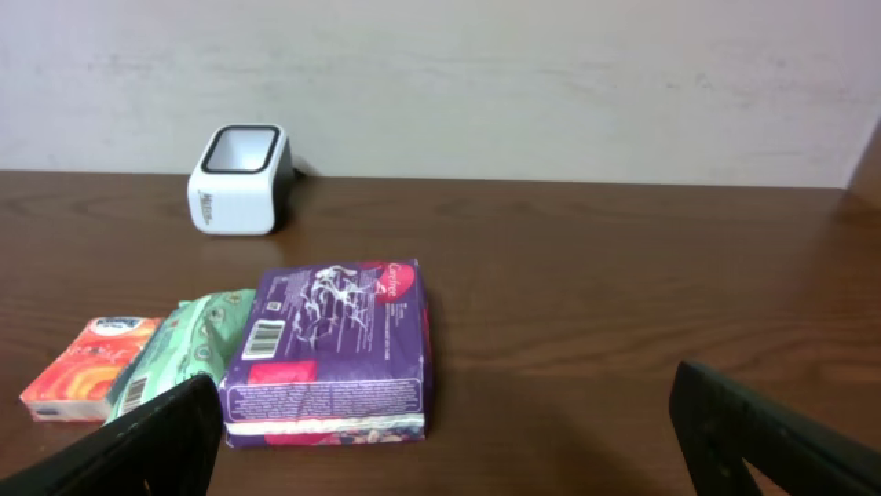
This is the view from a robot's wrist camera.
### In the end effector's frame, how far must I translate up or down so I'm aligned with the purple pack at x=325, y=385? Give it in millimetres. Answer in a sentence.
You'd move 98 mm down.

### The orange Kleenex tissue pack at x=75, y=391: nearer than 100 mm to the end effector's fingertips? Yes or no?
No

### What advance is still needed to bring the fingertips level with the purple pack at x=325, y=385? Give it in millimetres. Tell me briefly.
117 mm more.

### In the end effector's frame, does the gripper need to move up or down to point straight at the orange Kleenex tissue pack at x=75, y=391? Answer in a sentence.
Move down.

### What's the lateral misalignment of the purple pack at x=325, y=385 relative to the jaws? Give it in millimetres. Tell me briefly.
Just about 61 mm to the left.

